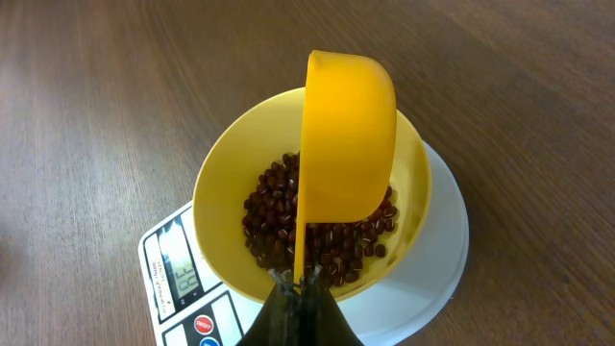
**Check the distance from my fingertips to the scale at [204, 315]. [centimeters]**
13.6 cm from the fingertips.

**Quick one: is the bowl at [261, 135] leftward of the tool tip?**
Yes.

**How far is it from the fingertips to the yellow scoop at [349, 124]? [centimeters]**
My estimate: 5.6 cm.

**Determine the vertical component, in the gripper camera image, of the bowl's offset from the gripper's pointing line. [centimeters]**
1.1 cm up.

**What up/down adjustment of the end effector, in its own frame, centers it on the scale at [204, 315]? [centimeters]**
Go 9.6 cm down.

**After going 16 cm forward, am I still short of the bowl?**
No.

